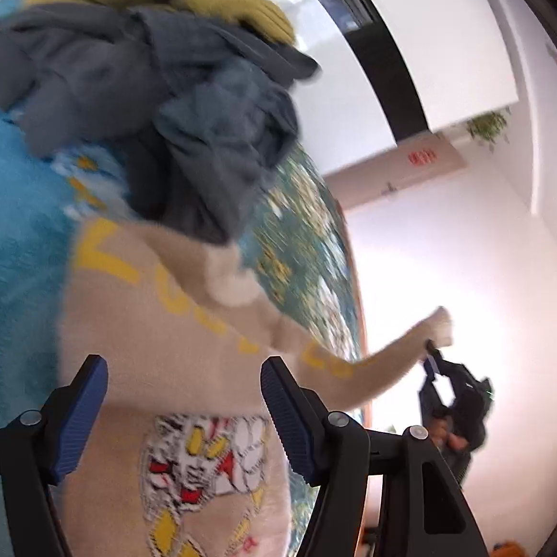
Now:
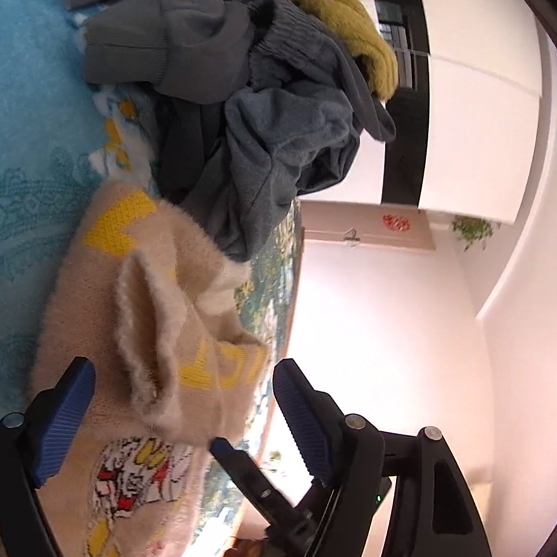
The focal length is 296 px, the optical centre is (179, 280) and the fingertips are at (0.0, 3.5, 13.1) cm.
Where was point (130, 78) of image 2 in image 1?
[61, 141]
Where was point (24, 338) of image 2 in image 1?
[47, 354]
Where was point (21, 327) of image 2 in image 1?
[43, 347]
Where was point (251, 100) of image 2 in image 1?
[167, 108]
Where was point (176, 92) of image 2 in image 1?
[104, 135]
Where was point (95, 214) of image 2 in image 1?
[76, 248]
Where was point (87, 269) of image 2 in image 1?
[81, 288]
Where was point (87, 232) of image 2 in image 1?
[74, 262]
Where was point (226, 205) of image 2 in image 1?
[194, 203]
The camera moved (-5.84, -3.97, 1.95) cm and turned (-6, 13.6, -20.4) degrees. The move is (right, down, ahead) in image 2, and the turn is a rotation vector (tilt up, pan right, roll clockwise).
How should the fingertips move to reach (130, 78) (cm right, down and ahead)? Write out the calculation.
Match in image 1: (61, 141)
Lens distortion: large, but it has little effect on this depth
Without the rotation = (61, 141) rotated by (6, -13.6, 20.4) degrees = (36, 29)
Parallax in x = 36 - 130 = -94 px
Pixels from centre = 36 - 179 = -143 px
Depth = (focal length · move right - pixels from centre · move ahead) / parallax = (296 · (-5.84) - (-143) · 1.95) / (-94) = (-1728.64 - (-278.85)) / (-94) = -1449.79 / (-94) = 15.4 cm
Right of the camera ≈ -3.1 cm
Down from the camera ≈ -12.8 cm
Offset = (right, down, depth) - fingertips = (-3.1, -12.8, 15.4) - (0.0, 3.5, 13.1) = (-3.1, -16.3, 2.3) cm
Between the fingers? no
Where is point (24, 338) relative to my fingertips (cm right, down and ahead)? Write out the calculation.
Match in image 1: (47, 354)
Lens distortion: large, but it has little effect on this depth
Without the rotation = (47, 354) rotated by (6, -13.6, 20.4) degrees = (-61, 260)
Parallax in x = -61 - 24 = -85 px
Pixels from centre = -61 - 179 = -240 px
Depth = (focal length · move right - pixels from centre · move ahead) / parallax = (296 · (-5.84) - (-240) · 1.95) / (-85) = (-1728.64 - (-468)) / (-85) = -1260.64 / (-85) = 14.8 cm
Right of the camera ≈ -8.7 cm
Down from the camera ≈ 3.3 cm
Offset = (right, down, depth) - fingertips = (-8.7, 3.3, 14.8) - (0.0, 3.5, 13.1) = (-8.7, -0.2, 1.7) cm
Between the fingers? no
